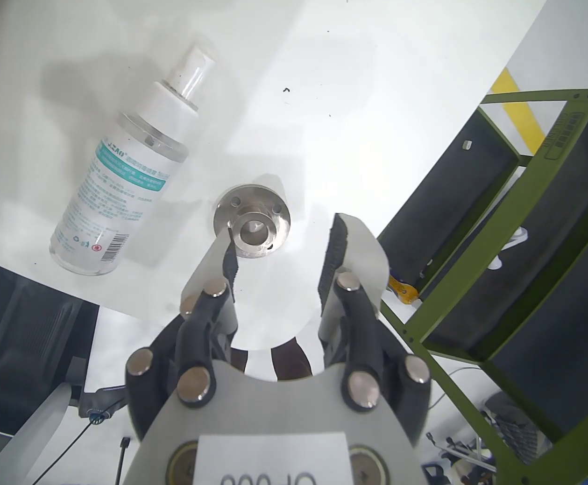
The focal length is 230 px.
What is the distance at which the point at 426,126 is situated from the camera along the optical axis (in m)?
0.163

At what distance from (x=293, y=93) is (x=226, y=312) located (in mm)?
133

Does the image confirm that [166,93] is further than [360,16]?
No

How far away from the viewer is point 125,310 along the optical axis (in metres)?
0.177

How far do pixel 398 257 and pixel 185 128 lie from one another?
0.922 m

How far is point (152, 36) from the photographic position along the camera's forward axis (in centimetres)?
10.7

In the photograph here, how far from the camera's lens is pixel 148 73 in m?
0.114

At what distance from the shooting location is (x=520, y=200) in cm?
45.5

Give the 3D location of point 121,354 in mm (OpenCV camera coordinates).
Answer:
(-414, 268, 509)

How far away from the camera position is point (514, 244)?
50.0 cm

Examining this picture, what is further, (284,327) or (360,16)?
(284,327)

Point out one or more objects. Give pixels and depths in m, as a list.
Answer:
- white spray bottle [125, 182]: 0.106 m
- small metal flange [252, 227]: 0.149 m

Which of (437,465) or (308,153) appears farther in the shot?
(437,465)

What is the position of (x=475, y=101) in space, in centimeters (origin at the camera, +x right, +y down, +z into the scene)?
(14.0, -10.8, 16.2)

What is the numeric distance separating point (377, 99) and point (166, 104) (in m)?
0.131

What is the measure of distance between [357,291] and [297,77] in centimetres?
13.1

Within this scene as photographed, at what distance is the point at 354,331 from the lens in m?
0.070

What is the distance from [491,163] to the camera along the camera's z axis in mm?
809
